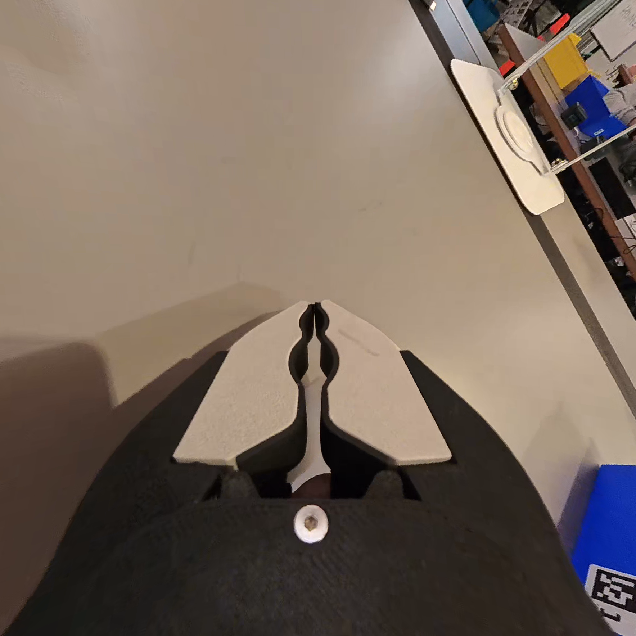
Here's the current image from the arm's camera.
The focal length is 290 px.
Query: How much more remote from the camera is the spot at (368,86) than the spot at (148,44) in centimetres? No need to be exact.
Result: About 10 centimeters.
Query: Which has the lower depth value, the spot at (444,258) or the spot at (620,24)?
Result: The spot at (444,258).
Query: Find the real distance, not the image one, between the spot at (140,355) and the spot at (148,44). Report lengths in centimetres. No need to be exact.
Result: About 18 centimeters.
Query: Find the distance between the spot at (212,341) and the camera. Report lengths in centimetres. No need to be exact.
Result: About 14 centimeters.
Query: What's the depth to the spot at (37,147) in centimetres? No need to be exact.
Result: About 13 centimeters.
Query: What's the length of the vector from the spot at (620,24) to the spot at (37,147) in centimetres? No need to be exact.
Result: About 302 centimeters.
